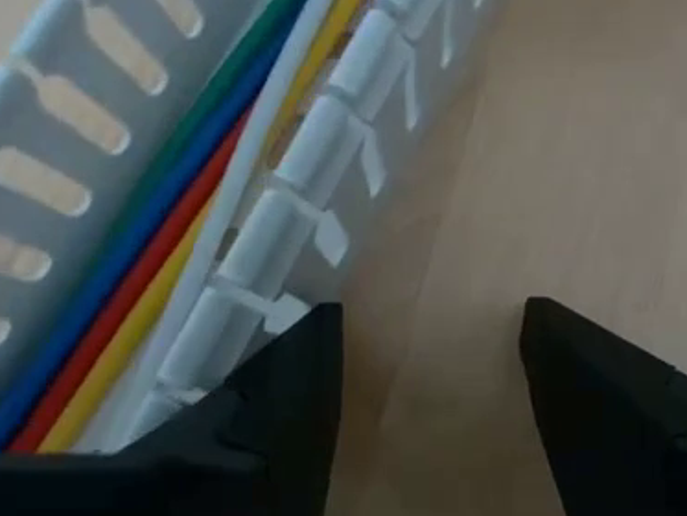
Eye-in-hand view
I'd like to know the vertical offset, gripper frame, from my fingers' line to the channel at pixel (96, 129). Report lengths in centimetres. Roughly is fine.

up 3 centimetres

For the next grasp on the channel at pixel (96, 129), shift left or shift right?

left

